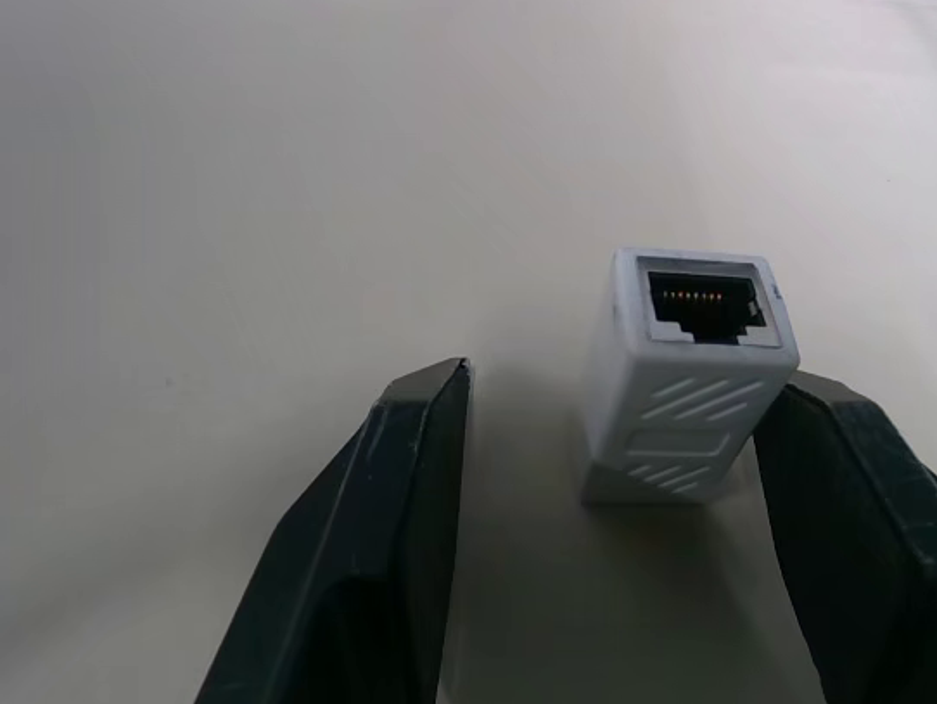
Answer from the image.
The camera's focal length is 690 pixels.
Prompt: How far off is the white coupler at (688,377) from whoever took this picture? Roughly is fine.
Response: It's roughly 0.08 metres from the lens.

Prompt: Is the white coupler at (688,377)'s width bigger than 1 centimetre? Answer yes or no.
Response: Yes

